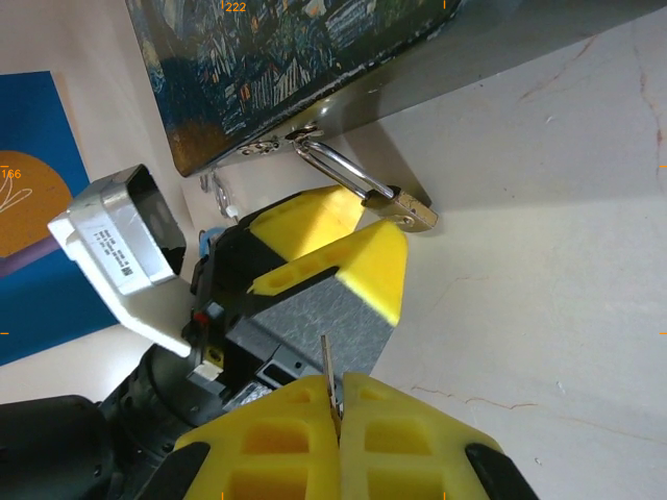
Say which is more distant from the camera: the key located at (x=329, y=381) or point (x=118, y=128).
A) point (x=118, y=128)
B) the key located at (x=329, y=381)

A)

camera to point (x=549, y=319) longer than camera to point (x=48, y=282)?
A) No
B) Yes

A)

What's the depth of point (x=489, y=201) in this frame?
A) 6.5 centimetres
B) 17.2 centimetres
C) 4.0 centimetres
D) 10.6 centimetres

B)

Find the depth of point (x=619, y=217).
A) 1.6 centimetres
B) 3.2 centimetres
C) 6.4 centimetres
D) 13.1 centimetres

D)

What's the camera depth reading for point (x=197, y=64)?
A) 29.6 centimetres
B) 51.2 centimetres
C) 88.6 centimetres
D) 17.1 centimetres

D)

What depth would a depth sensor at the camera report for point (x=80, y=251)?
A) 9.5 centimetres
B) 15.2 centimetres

B)

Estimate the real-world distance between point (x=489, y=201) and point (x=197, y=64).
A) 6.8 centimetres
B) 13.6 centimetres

B)

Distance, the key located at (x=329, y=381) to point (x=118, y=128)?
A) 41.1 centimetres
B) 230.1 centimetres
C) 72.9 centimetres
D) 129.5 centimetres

C)

